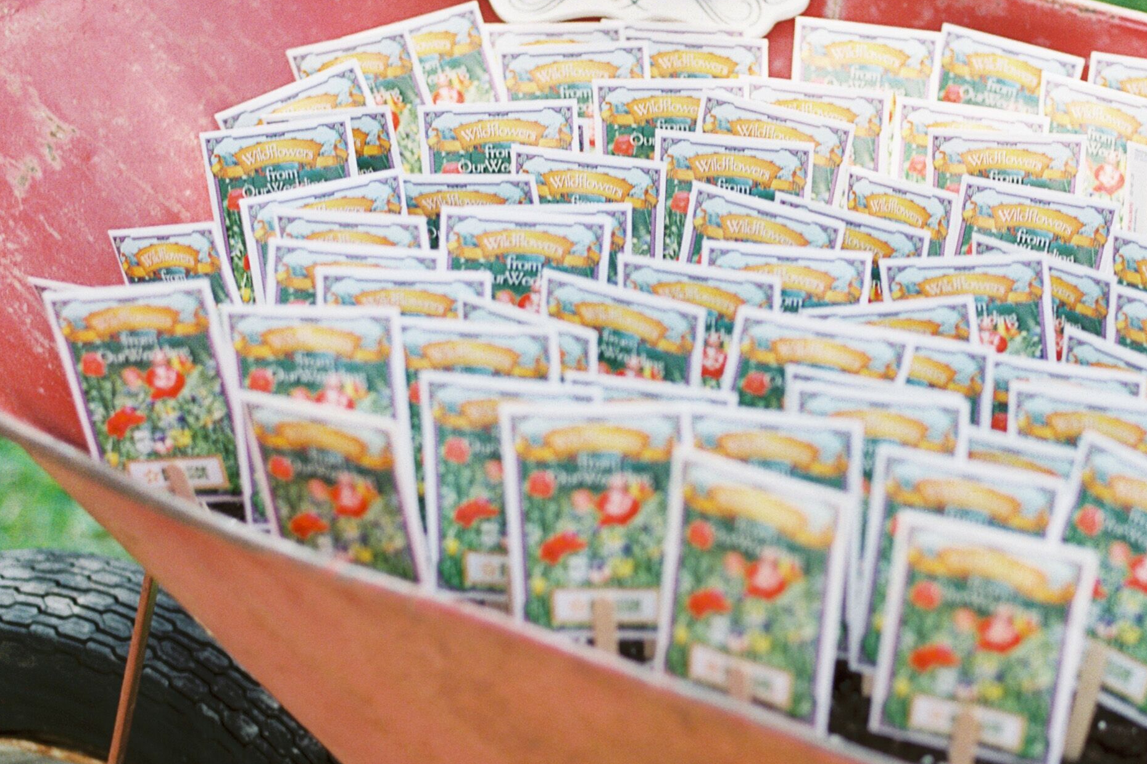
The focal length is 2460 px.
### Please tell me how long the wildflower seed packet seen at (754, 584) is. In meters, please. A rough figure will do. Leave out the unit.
0.10

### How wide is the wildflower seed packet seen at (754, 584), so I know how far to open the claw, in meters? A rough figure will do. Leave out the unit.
0.07

